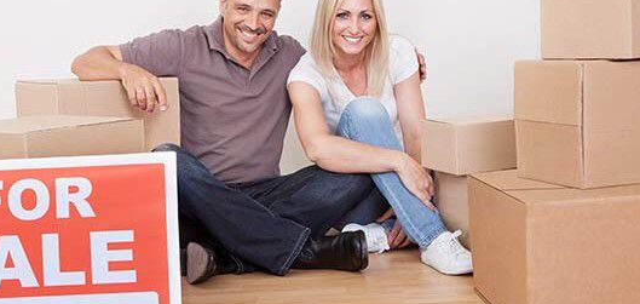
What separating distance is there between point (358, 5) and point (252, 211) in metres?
0.53

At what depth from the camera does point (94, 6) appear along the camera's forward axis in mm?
3397

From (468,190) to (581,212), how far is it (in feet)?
1.22

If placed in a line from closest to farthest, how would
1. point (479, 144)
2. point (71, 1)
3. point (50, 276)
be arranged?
point (50, 276)
point (479, 144)
point (71, 1)

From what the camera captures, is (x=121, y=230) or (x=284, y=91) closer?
(x=121, y=230)

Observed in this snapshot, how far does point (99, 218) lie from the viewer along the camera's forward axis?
1792mm

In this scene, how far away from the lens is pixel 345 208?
2.59 m

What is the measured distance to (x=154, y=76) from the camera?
2479 millimetres

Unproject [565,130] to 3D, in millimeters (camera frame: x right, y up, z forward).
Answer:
(414, 37, 1947)

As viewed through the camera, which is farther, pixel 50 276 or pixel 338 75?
pixel 338 75

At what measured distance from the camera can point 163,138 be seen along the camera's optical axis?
8.31 ft

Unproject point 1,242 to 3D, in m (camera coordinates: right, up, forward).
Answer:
(-0.49, -0.14, 1.77)

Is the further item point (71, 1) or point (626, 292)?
point (71, 1)

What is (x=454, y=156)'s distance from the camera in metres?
2.42

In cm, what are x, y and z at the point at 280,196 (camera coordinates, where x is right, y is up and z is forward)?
(-9, -10, 257)

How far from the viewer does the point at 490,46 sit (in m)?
3.45

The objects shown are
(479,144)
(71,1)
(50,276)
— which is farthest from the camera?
(71,1)

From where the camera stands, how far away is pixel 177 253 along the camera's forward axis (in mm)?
1807

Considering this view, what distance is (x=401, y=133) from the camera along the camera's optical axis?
271 cm

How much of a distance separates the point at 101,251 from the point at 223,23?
0.97 m

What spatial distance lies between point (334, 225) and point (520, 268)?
805 mm

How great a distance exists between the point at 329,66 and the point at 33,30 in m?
1.23

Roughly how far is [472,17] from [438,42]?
125 mm
